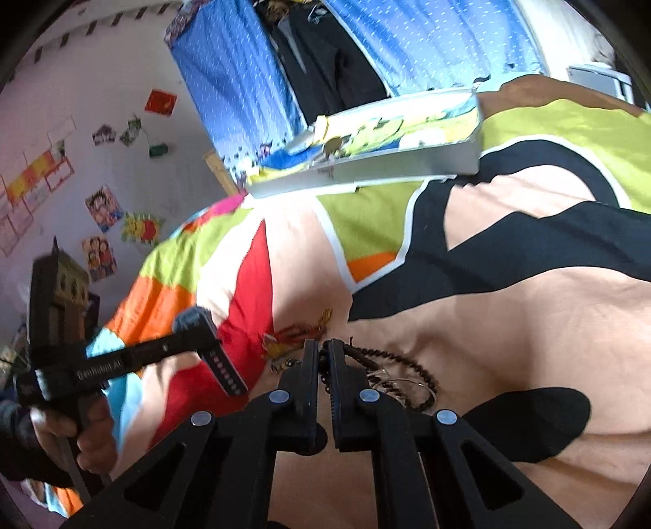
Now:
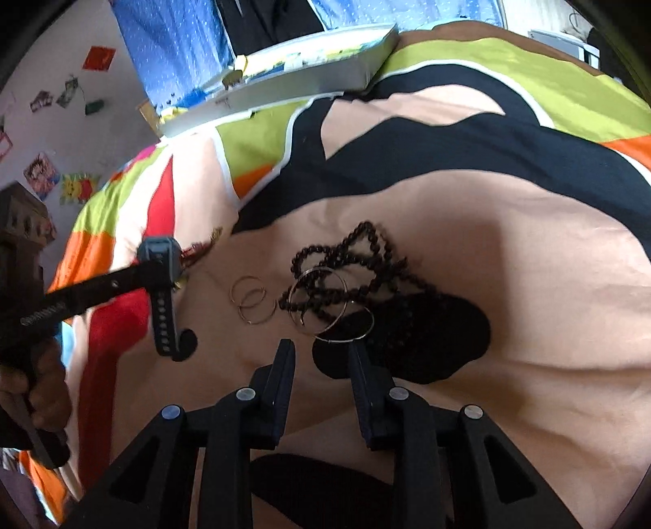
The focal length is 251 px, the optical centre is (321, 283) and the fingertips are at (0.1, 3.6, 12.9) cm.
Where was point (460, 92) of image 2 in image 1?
[553, 173]
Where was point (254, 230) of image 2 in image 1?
[375, 320]
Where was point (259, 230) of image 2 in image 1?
[380, 320]
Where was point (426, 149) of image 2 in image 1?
[543, 246]
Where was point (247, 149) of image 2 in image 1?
[360, 229]
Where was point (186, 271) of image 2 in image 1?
[293, 353]
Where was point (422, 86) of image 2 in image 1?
[519, 167]
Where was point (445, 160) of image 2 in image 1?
[559, 257]
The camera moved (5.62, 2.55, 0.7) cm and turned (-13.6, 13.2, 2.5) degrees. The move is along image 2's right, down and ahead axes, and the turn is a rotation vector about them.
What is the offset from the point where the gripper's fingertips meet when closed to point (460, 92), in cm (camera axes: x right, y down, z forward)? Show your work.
Same point in image 1: (553, 173)
Lens distortion: too large to triangulate
Depth by eye ≈ 15.4 cm
Right of the camera ≈ 12.9 cm
Down from the camera ≈ -17.8 cm
Offset = (right, down, depth) − fingertips = (12.9, -17.8, 15.4) − (0.1, 3.6, 12.9) = (12.8, -21.4, 2.5) cm
If I closed now, would that point be between the fingertips? no
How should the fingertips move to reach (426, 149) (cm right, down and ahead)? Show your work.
Same point in image 1: (543, 246)
Lens distortion: too large to triangulate
Depth by eye ≈ 14.5 cm
Right of the camera ≈ 7.3 cm
Down from the camera ≈ -9.4 cm
Offset = (right, down, depth) − fingertips = (7.3, -9.4, 14.5) − (0.1, 3.6, 12.9) = (7.2, -13.0, 1.6) cm
If I closed now, would that point be between the fingertips? no
